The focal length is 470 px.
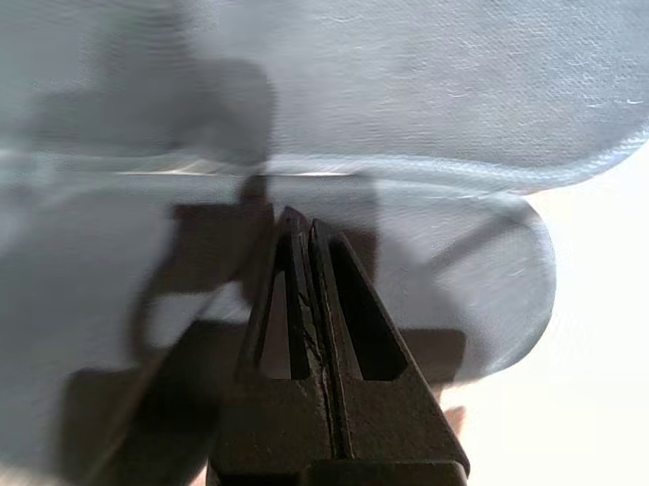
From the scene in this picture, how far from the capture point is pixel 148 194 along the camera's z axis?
14.7 cm

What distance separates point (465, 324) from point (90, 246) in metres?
0.13

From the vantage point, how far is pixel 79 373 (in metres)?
0.16

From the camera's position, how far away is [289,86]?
14.4 cm

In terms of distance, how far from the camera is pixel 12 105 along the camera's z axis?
13.5cm

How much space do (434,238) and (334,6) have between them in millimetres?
79

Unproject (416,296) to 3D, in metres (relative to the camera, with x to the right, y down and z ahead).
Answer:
(0.031, 0.018, 0.169)

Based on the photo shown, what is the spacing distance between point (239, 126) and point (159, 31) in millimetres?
36

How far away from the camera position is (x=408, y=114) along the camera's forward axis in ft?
0.50

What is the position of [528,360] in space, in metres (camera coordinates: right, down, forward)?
(0.079, 0.046, 0.196)

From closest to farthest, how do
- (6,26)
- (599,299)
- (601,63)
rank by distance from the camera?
(6,26), (601,63), (599,299)

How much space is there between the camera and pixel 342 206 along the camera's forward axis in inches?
6.16

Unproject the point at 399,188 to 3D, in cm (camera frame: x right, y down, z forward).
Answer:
(2.4, -1.8, 15.8)

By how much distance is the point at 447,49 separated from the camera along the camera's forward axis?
14.8 cm

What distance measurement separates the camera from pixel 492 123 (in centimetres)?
15.6

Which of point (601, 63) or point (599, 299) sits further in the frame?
point (599, 299)

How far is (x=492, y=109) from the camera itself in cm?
15.5

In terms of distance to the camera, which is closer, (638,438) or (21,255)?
(21,255)

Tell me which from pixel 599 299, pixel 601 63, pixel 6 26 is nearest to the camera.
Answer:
pixel 6 26

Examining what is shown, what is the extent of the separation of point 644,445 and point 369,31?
0.21 meters

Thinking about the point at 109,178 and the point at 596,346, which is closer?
the point at 109,178

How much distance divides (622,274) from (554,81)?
81 millimetres
